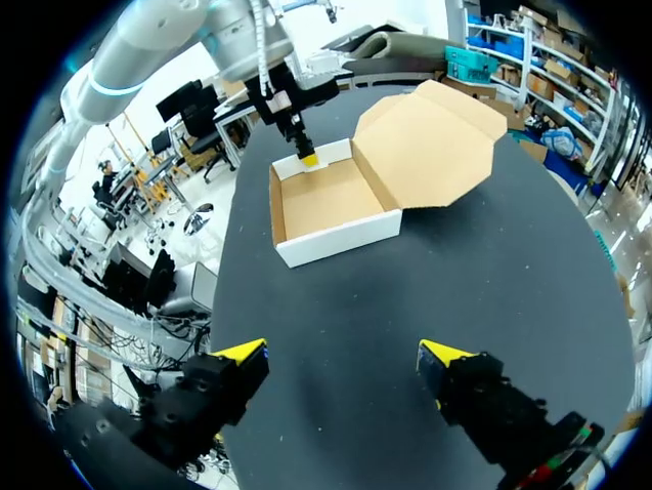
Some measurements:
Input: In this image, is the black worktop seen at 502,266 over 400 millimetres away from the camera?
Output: no
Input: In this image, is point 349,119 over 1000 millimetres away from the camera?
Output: no
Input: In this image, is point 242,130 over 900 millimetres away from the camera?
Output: yes
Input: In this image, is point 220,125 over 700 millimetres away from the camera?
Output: yes
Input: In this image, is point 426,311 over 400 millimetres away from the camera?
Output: no
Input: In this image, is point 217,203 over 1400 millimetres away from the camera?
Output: yes
